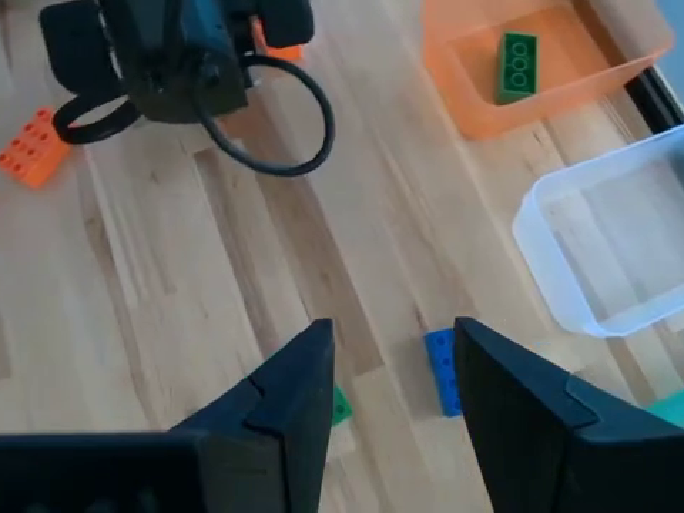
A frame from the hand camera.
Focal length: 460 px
After turning the image 90 degrees clockwise, is the blue block at x=439, y=339 above or below the red-orange block at x=30, y=158?
Options: above | below

below

Using screen coordinates where y increases downward, is the dy needed to move a cursor from the blue block at x=439, y=339 to the green block at x=519, y=69 positive or negative?
Options: negative | positive

negative

Tap the red-orange block at x=30, y=158 on its side farthest from the blue block at x=439, y=339. Does it scoot right or left as the camera sees it?
Options: right | left

right

To tow the green block at x=519, y=69 further from the centre of the photo, which side of it should the rope be tied to, left or right?
Options: left | right

right

